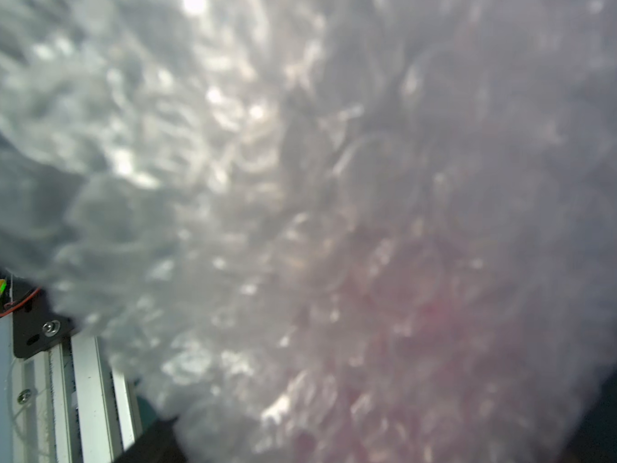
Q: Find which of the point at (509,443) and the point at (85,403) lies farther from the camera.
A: point at (85,403)
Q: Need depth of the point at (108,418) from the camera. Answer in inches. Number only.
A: 11.3
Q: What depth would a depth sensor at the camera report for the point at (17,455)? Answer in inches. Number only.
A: 11.4
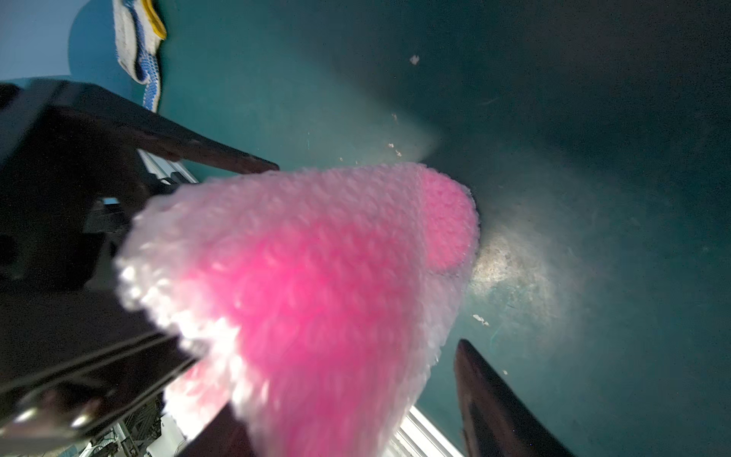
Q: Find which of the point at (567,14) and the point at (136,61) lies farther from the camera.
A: point at (136,61)
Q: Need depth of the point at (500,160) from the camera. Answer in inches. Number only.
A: 6.6
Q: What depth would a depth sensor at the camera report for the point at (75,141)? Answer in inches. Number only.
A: 4.1
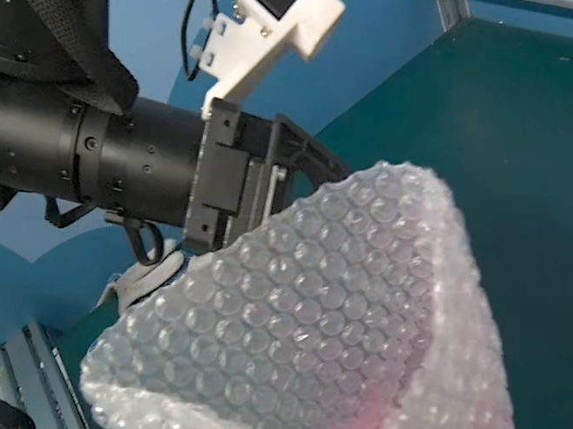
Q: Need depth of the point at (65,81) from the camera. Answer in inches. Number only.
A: 12.2
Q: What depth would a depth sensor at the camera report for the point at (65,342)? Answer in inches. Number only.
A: 31.1
